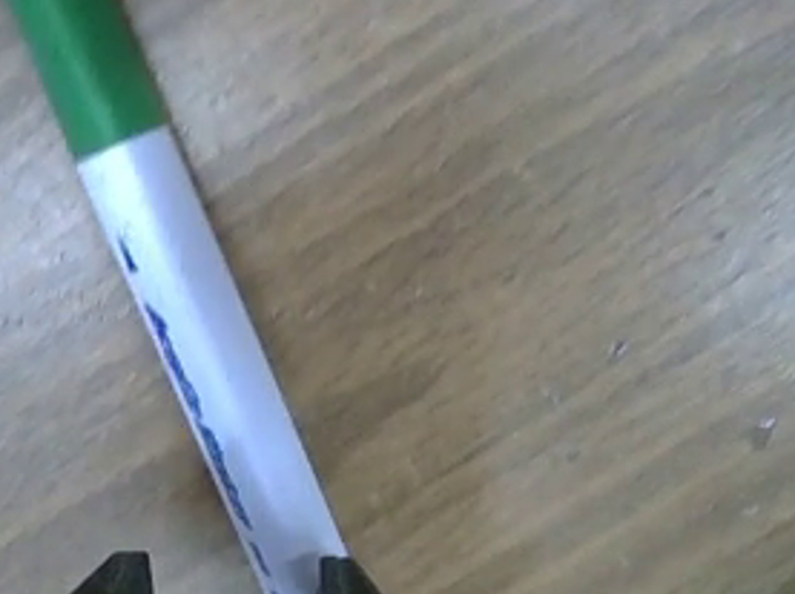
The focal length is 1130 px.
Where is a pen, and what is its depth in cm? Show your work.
Pixel: (73, 12)
Opposite edges: (159, 348), (244, 313)
Size in pixels = sqrt((244 - 159)^2 + (348 - 313)^2) = 92 px
True size: about 1.2 cm
Distance from the camera = focal length * true size / size in pixels = 1130 * 1.2 / 92 = 14.7 cm
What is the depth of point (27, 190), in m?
0.15
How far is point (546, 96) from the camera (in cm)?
14.3
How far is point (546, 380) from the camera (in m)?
0.15
